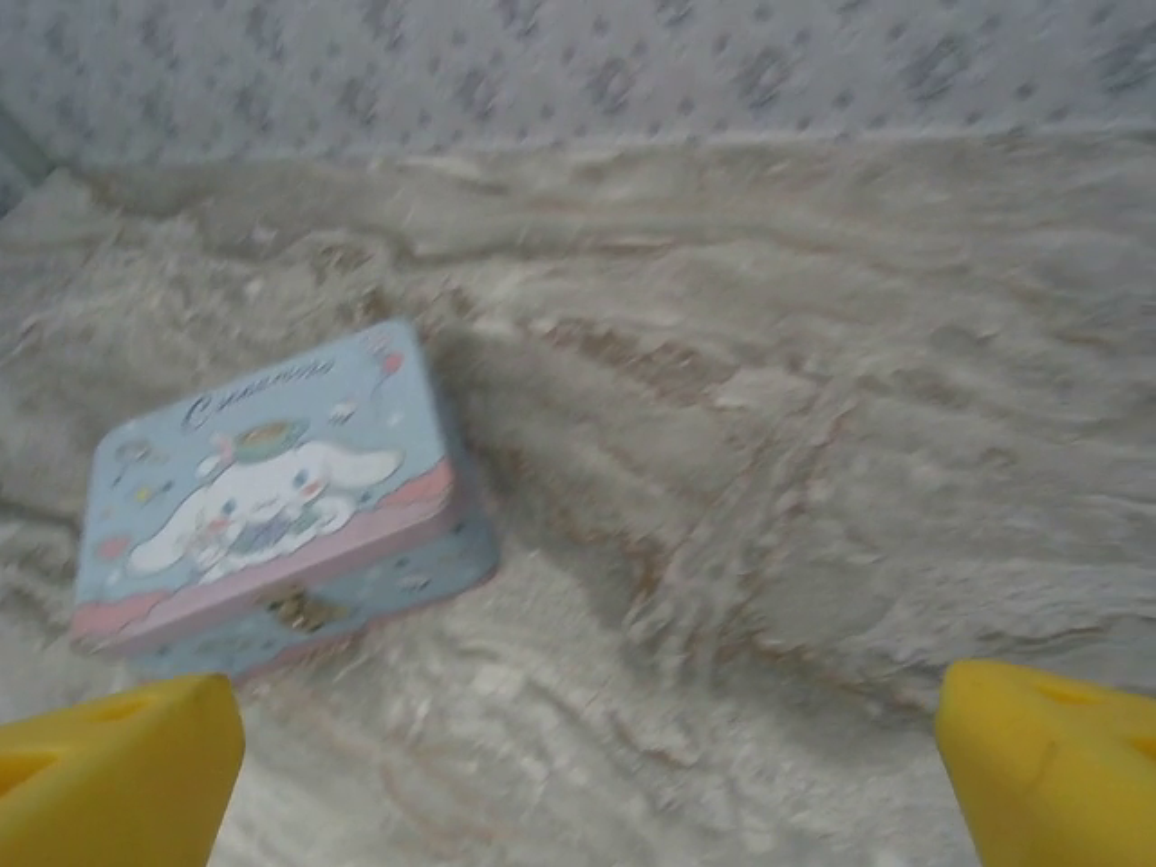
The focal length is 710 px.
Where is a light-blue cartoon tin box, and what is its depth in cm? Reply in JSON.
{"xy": [291, 506], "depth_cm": 31.1}
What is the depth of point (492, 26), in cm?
53.4
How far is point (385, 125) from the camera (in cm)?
63.1
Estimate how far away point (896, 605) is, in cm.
30.8
